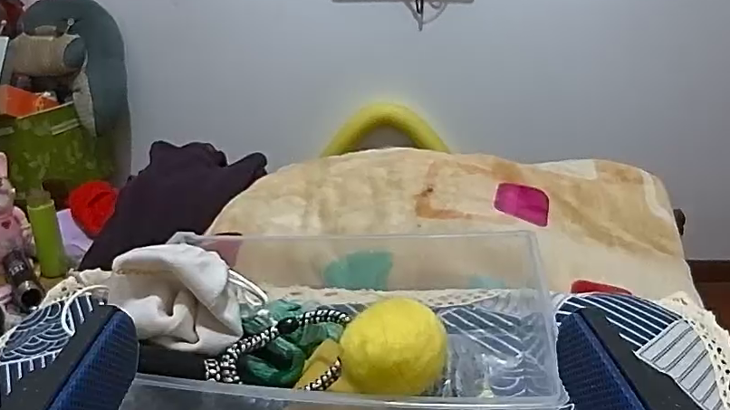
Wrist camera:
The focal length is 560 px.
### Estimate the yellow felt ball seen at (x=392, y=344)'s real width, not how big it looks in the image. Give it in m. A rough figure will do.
Around 0.05 m

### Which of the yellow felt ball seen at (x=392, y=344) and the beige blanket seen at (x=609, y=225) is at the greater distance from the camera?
The beige blanket

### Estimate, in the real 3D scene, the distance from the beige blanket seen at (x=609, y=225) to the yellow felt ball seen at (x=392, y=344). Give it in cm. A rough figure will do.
Around 66 cm

